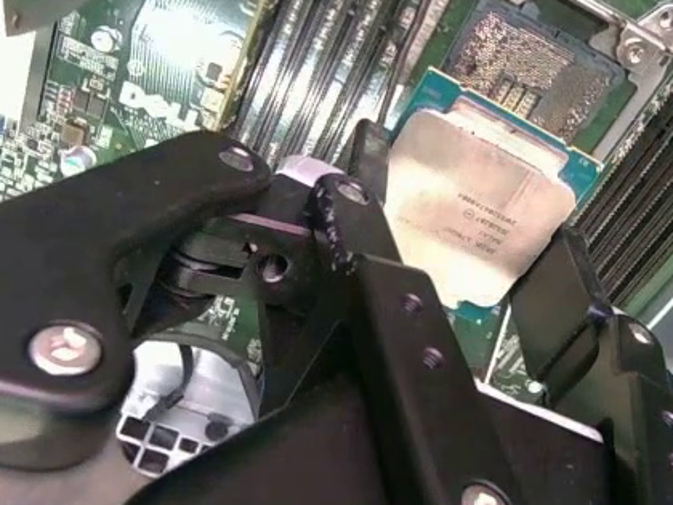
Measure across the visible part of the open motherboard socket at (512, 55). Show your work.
Physical size ≈ 5.2 cm
Edge pixels: (461, 27), (601, 106)
Apparent size = √((601 - 461)² + (106 - 27)²) = 161 px
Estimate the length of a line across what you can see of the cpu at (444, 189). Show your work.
Physical size ≈ 4.3 cm
Edge pixels: (390, 158), (544, 246)
Apparent size = √((544 - 390)² + (246 - 158)²) = 177 px
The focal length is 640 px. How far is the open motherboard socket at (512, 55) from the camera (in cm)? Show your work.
Depth = focal length × physical size / apparent size = 640 × 5.2 / 161 = 20.7 cm
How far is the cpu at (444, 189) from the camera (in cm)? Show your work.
Depth = focal length × physical size / apparent size = 640 × 4.3 / 177 = 15.5 cm
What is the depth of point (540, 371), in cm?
13.5
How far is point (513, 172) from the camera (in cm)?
14.3
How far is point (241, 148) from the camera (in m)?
0.113
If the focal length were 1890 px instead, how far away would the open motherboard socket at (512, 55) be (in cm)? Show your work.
Depth = focal length × physical size / apparent size = 1890 × 5.2 / 161 = 61.0 cm
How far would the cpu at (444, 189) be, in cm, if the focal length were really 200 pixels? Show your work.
Depth = focal length × physical size / apparent size = 200 × 4.3 / 177 = 4.9 cm
